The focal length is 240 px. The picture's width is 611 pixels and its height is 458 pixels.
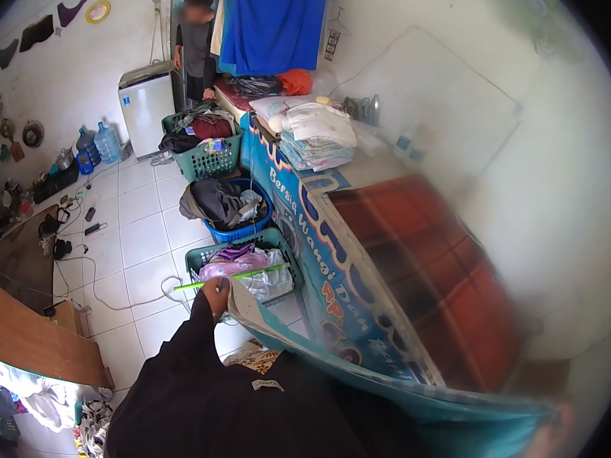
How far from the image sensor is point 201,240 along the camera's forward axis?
1.529 meters

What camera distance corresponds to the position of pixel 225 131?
1.206 m

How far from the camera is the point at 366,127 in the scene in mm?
1183

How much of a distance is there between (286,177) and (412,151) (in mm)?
650

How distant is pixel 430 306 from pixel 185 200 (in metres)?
1.187

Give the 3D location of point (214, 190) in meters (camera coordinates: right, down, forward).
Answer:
(-0.488, -0.212, 1.191)

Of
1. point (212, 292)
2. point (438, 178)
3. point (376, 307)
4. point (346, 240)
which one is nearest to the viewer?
point (212, 292)

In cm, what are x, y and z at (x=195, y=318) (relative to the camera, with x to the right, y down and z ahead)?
(-22.6, 18.6, 42.5)

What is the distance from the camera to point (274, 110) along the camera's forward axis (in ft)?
2.830

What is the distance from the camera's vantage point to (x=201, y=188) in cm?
117.1

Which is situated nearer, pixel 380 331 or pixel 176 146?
pixel 380 331

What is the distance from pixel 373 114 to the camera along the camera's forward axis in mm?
1172

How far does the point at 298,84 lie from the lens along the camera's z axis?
1.263 meters

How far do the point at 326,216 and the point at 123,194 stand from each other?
1.845 metres

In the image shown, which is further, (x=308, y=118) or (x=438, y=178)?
(x=438, y=178)

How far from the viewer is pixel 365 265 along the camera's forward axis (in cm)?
69.7

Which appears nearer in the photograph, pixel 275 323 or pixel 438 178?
pixel 275 323

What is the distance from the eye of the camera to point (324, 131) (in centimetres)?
79.4

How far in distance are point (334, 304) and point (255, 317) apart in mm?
506

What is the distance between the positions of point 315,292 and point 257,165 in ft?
2.482

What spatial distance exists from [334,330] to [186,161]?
1139 mm

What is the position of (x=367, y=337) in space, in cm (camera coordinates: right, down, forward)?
(23.0, 38.5, 76.2)

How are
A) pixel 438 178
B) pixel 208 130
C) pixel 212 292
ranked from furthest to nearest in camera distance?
1. pixel 208 130
2. pixel 438 178
3. pixel 212 292
